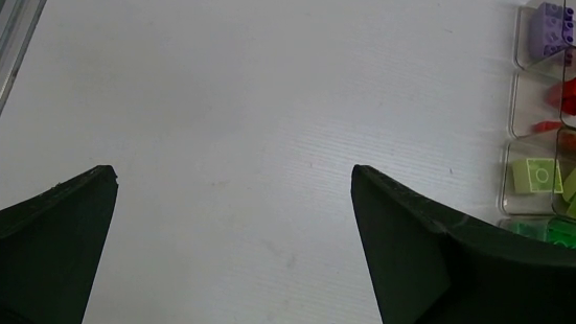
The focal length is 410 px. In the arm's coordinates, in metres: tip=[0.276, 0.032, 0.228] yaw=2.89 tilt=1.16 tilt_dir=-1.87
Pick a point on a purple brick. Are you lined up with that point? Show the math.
Purple brick: at (551, 24)
Spot straight below the gripper: (214, 213)
Gap right in the image ≈ 0.343 m
Gap up in the image ≈ 0.187 m
Image right, in the arm's axes = (cos(yaw), sin(yaw)) = (cos(2.89), sin(2.89)) = (-0.969, 0.249)
Image up, in the arm's axes = (-sin(yaw), cos(yaw)) = (-0.249, -0.969)
Move = gap right × image right + gap up × image up = 0.343 × (-0.969, 0.249) + 0.187 × (-0.249, -0.969) = (-0.379, -0.096) m
Target = tip + move = (0.276, 0.032) + (-0.379, -0.096) = (-0.103, -0.064) m
Distance to move = √((-0.379)² + (-0.096)²) = 0.391 m
Lined up (within 0.02 m)? 0.391 ≥ 0.02, so no
